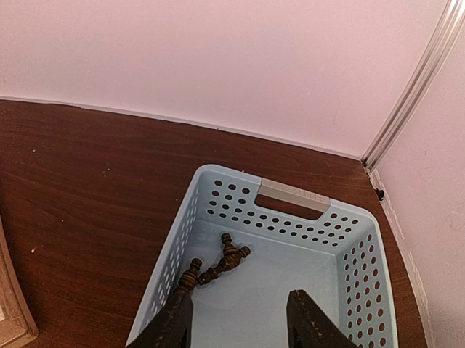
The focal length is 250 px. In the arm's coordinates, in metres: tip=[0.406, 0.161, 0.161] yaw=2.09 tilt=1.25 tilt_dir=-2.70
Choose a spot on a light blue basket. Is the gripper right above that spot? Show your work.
Light blue basket: at (290, 196)
Going straight down, the gripper lands at: (206, 344)
Error right in the picture ≈ 0.071 m
Error up in the picture ≈ 0.134 m
Picture right, in the arm's axes = (cos(yaw), sin(yaw)) = (cos(2.09), sin(2.09)) = (-0.496, 0.868)
Picture up, in the arm's axes = (-sin(yaw), cos(yaw)) = (-0.868, -0.496)
Move = error right * picture right + error up * picture up = 0.071 * (-0.496, 0.868) + 0.134 * (-0.868, -0.496) = (-0.152, -0.005) m
Target = tip + move = (0.406, 0.161) + (-0.152, -0.005) = (0.254, 0.156) m
Length of the move = sqrt((-0.152)^2 + (-0.005)^2) = 0.152 m
Lined up (within 0.02 m)? 0.152 >= 0.02, so no
